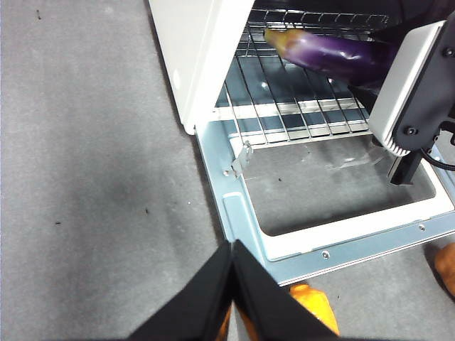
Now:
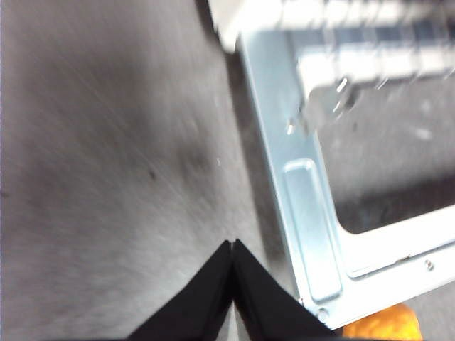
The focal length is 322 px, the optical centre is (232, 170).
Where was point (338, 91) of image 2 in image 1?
[255, 154]
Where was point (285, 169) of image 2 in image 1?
[223, 197]
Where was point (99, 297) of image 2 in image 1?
[112, 286]
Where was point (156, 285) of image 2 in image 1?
[148, 280]
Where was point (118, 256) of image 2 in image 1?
[125, 261]
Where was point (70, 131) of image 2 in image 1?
[98, 187]
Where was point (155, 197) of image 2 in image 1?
[148, 224]
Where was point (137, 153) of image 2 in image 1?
[138, 198]
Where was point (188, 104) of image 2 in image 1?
[169, 169]
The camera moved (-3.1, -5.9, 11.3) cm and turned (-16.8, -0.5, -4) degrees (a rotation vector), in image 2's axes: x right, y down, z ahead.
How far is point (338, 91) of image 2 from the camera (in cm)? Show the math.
Same point in image 1: (255, 154)
Lens distortion: small
Corrected for the turn = (255, 154) rotated by (16.8, 0.5, 4) degrees = (264, 57)
Parallax in x = 264 − 338 = -74 px
Pixels from centre = 264 − 232 = 32 px
Depth = (focal length × move right − pixels from centre × move ahead) ÷ parallax = (322 × (-3.1) − 32 × 11.3) ÷ (-74) = (-998.2 − 361.6) ÷ (-74) = -1359.8 ÷ (-74) = 18.4 cm
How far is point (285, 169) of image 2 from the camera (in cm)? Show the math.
Same point in image 1: (223, 197)
Lens distortion: small
Corrected for the turn = (223, 197) rotated by (16.8, 0.5, 4) degrees = (227, 101)
Parallax in y = 101 − 169 = -68 px
Pixels from centre = 101 − 170 = -69 px
Depth = (focal length × move down − pixels from centre × move ahead) ÷ parallax = (322 × (-5.9) − (-69) × 11.3) ÷ (-68) = (-1899.8 − (-779.7)) ÷ (-68) = -1120.1 ÷ (-68) = 16.5 cm
